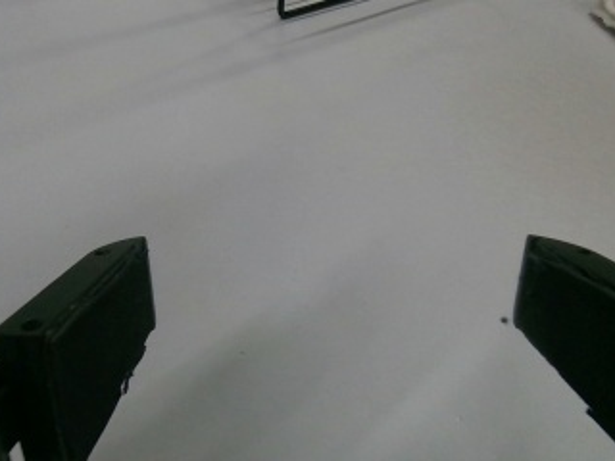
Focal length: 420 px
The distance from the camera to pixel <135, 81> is 20.4 cm.
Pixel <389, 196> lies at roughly 18.1 cm from the camera.
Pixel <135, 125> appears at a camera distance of 18.5 cm.
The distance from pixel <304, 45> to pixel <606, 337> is 22.3 cm.
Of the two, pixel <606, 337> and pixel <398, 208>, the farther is pixel <398, 208>.
